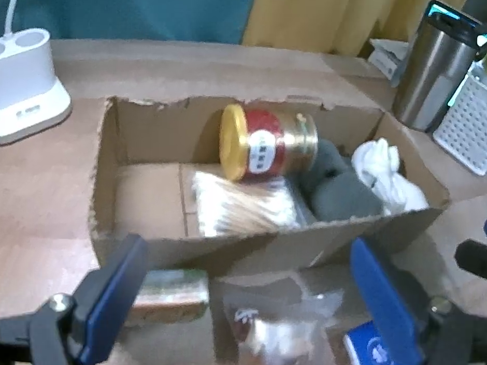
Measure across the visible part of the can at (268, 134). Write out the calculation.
Real span: about 4.8 cm
Edges: (268, 110), (268, 175)
Apparent span = 175 - 110 = 65 px
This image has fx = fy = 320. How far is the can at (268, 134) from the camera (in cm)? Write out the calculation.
Depth = focal length * real span / apparent span = 320 * 4.8 / 65 = 23.6 cm
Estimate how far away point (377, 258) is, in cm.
9.6
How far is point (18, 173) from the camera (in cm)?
22.7
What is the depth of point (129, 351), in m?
0.157
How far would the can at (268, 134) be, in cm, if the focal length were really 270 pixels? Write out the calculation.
Depth = focal length * real span / apparent span = 270 * 4.8 / 65 = 19.9 cm
